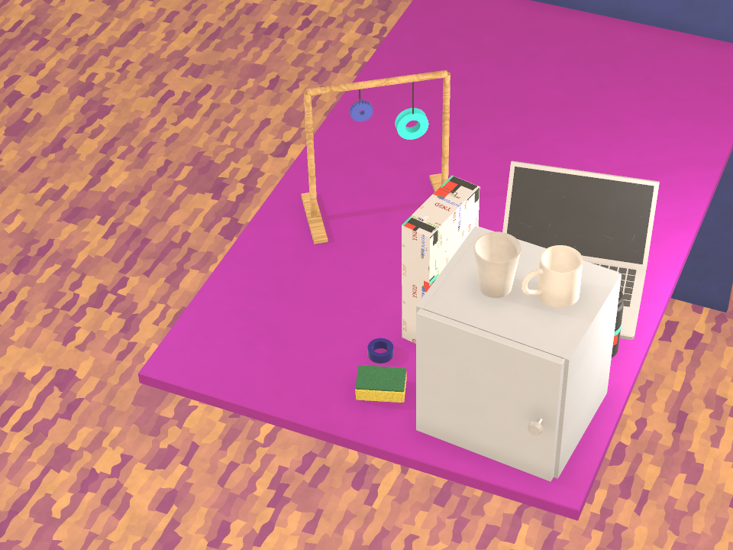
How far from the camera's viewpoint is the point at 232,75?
207.28 inches

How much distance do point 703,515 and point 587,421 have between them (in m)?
1.094

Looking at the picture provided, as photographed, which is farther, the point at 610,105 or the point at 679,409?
the point at 679,409

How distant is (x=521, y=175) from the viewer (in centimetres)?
321.6

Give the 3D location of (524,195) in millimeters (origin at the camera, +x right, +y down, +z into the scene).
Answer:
(324, -162, 3227)

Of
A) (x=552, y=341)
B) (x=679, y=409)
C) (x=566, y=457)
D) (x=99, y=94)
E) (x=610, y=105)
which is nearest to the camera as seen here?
(x=552, y=341)

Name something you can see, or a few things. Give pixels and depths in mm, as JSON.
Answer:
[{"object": "gear", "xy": [361, 114], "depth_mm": 3191}]

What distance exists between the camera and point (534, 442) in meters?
2.771

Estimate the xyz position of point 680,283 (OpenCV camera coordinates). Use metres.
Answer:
(0.875, 0.022, 4.378)

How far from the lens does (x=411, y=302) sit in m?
3.015

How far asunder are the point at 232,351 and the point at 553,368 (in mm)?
729

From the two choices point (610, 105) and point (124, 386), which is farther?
point (124, 386)

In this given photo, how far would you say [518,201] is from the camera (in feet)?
10.608

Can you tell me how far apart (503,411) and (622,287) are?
1.773ft

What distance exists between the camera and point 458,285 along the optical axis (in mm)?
2759

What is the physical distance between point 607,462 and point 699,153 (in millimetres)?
898

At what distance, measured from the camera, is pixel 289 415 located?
2.951 metres

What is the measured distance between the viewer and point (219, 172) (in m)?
4.885
